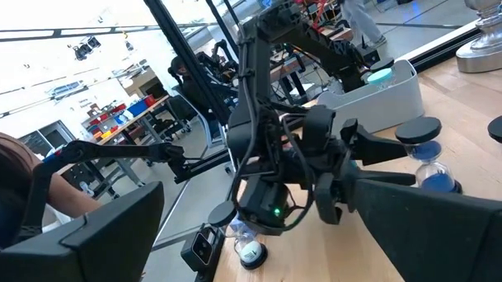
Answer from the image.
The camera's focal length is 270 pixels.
Measured from the fingertips, the small blue hourglass located at 416,133 is 12 inches away.
